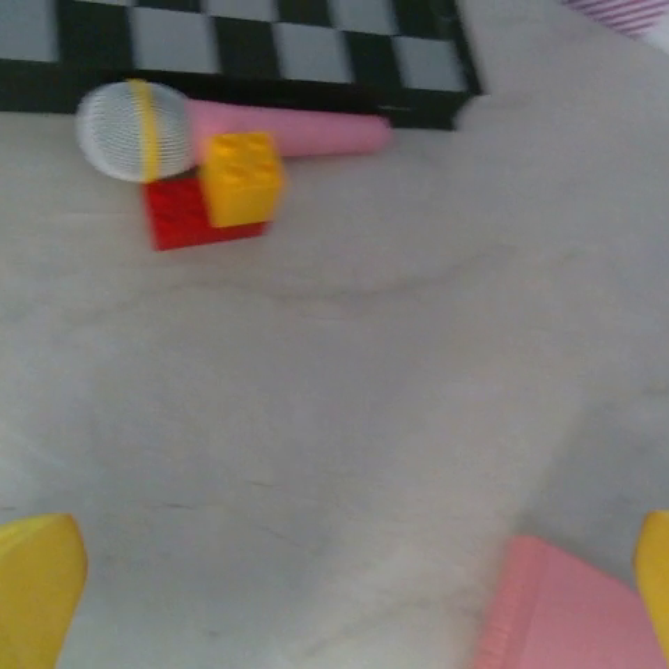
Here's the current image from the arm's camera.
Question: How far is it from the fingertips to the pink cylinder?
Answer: 11.2 inches

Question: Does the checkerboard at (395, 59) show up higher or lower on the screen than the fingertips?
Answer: higher

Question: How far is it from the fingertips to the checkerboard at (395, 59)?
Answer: 13.0 inches

